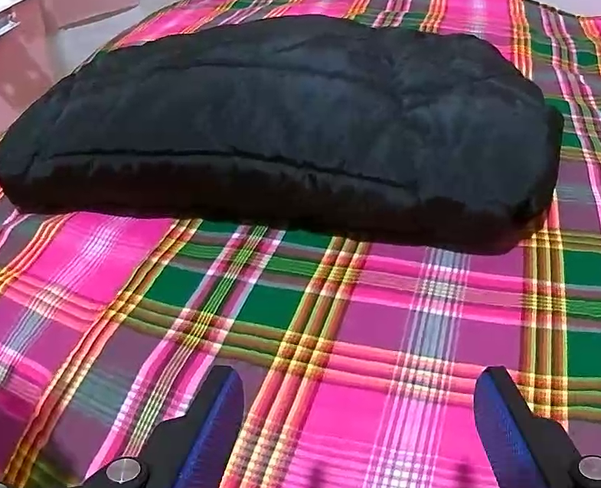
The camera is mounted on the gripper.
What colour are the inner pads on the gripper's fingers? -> Blue
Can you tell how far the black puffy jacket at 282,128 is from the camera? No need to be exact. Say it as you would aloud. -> Twelve inches.
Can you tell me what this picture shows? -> A puffy black folded item, possibly a jacket, lies on a colourful checked cloth, with two gripper fingers reaching in from the bottom of the view.
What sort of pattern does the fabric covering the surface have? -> It has a plaid pattern of crossing stripes and checks.
